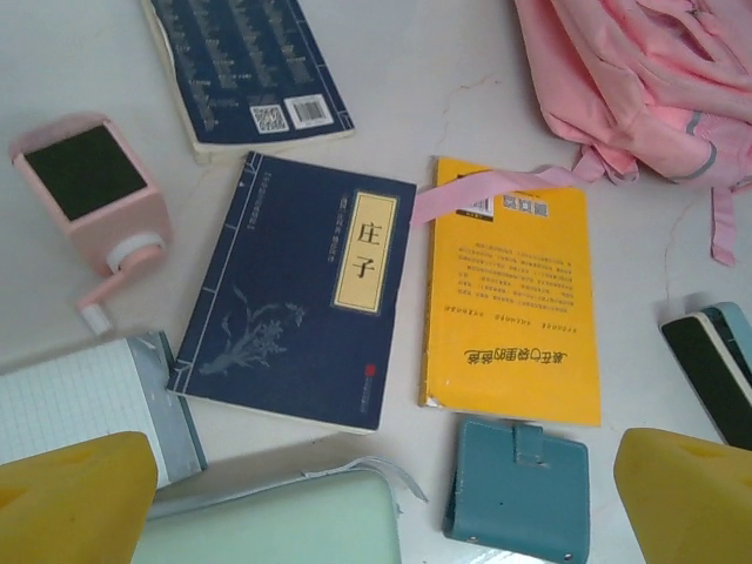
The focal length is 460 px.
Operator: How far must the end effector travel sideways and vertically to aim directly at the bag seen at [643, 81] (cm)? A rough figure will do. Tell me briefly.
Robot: 21 centimeters right and 6 centimeters up.
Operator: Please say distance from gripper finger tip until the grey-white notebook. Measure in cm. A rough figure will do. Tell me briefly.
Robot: approx 24 centimeters
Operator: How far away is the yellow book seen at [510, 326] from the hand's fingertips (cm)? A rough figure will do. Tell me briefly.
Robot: 28 centimeters from the fingertips.
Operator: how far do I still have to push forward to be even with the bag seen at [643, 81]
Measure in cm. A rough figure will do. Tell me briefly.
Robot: About 34 centimeters, forward only.
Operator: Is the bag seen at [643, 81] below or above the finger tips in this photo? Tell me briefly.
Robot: In the photo, the bag seen at [643, 81] is above the finger tips.
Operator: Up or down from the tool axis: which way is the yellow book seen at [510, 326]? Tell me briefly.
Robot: You'd move down.
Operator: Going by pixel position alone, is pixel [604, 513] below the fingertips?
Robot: Yes.
